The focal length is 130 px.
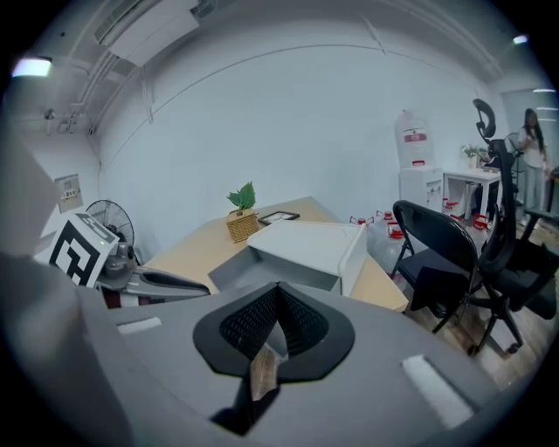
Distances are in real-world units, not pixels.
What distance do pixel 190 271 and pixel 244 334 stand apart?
452 mm

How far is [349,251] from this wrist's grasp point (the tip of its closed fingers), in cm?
13.7

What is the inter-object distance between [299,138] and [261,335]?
1.122 meters

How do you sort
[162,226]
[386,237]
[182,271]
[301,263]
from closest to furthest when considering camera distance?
[301,263] < [182,271] < [386,237] < [162,226]

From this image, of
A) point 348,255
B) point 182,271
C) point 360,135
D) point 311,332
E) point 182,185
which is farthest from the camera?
point 182,185

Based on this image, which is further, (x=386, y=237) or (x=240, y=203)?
(x=386, y=237)

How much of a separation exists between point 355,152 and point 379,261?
85.8cm

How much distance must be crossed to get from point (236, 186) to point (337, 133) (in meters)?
0.937

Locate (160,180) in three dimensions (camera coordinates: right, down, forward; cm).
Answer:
(-123.5, -40.6, 104.8)

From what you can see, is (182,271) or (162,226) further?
(162,226)

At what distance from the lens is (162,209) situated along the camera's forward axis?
1136 millimetres

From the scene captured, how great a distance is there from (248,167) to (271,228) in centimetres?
81.4

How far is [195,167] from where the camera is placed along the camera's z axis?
101.5 cm

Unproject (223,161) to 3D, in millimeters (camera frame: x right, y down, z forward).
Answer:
(-478, -490, 998)

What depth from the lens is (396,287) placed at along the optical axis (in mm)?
166

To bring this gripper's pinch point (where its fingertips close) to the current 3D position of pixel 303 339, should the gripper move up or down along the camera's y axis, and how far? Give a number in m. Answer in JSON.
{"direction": "down", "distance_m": 0.024}

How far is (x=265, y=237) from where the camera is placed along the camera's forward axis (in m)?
0.329

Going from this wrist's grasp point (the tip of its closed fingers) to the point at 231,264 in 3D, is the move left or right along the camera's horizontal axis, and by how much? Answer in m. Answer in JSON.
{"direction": "left", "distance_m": 0.108}

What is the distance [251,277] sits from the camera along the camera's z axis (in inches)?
11.66

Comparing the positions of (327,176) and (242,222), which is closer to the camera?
(242,222)

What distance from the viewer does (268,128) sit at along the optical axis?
911mm

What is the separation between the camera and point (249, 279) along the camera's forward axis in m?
0.290

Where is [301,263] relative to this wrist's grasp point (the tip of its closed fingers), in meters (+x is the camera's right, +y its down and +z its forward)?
(0.042, 0.018, 0.100)

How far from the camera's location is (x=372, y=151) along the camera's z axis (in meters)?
0.902

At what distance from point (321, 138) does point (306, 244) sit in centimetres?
99.3

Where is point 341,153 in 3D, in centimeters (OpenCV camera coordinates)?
(48.6, -53.3, 93.7)

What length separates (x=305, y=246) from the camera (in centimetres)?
24.5
